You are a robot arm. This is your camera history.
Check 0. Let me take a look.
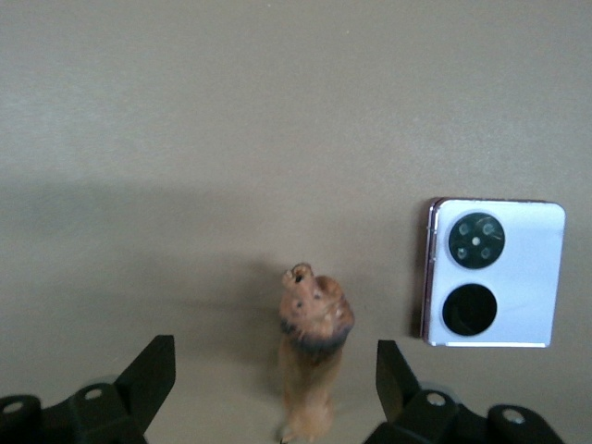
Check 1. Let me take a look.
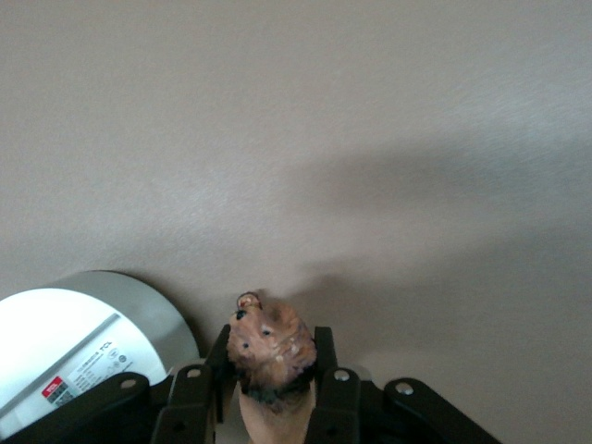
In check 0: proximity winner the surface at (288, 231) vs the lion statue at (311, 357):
the lion statue at (311, 357)
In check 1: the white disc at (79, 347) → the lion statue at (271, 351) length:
116 mm
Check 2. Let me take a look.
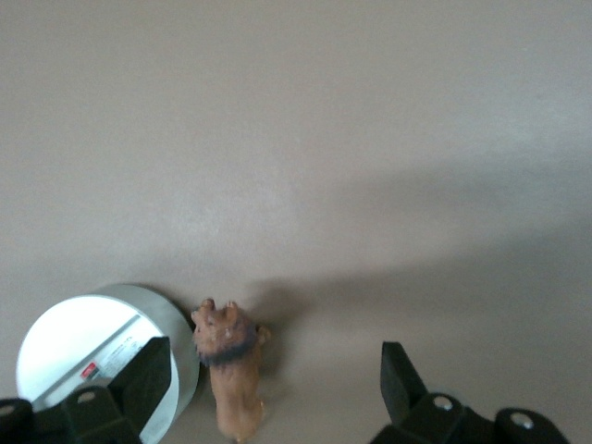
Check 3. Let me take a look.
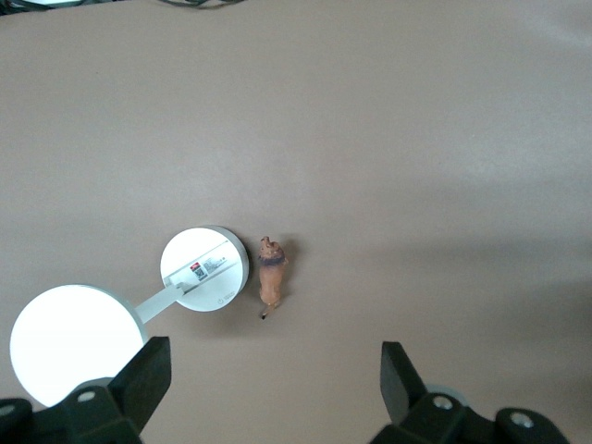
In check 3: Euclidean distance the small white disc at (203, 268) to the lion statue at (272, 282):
107 mm
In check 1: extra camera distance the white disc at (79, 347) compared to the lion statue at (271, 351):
54 mm
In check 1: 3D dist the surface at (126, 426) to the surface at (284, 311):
63 mm
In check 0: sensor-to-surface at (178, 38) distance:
193 mm
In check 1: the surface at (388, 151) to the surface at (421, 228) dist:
43 mm
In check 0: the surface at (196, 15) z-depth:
192 mm
